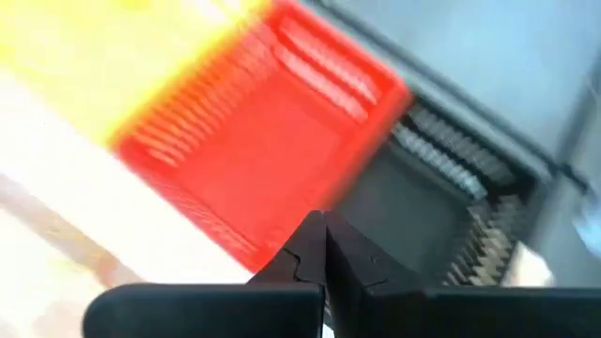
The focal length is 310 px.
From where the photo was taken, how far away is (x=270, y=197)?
220 mm

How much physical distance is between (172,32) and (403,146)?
207 millimetres

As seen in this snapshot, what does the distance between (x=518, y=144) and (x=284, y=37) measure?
156.1 centimetres

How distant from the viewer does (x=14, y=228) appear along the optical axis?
31.2cm

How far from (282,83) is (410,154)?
0.119 meters

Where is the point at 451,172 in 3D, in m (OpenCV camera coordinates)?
(0.117, 0.001, 0.231)

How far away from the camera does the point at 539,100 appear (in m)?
1.494

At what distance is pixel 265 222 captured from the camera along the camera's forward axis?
212mm

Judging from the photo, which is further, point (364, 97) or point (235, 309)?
point (364, 97)

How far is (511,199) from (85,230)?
0.390 m

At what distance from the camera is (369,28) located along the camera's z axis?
1492mm

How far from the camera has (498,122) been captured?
4.657 feet

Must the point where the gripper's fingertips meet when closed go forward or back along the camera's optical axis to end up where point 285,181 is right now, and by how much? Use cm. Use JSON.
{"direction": "forward", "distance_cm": 11.6}

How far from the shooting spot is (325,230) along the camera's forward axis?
87 mm

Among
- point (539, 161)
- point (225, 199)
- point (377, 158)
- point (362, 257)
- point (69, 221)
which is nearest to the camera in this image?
point (362, 257)

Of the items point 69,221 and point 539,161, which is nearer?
point 69,221

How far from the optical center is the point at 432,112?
205 mm

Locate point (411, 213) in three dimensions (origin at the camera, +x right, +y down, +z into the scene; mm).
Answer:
(87, 33, 233)

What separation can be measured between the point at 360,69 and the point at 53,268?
351 millimetres

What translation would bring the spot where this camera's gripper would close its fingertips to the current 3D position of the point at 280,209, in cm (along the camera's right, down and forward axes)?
(-2.3, 0.9, 10.8)

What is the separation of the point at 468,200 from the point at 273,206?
0.151m

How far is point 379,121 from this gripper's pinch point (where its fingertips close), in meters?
0.099

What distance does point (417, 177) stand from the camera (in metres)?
0.240

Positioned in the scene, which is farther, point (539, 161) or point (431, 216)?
point (539, 161)

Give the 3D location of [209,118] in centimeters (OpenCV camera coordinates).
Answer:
(-6.6, -3.9, 22.7)

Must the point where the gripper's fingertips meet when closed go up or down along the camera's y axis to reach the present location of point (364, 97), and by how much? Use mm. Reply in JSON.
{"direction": "up", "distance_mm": 72}

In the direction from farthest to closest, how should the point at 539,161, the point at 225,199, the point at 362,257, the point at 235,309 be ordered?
the point at 539,161 > the point at 225,199 > the point at 362,257 > the point at 235,309
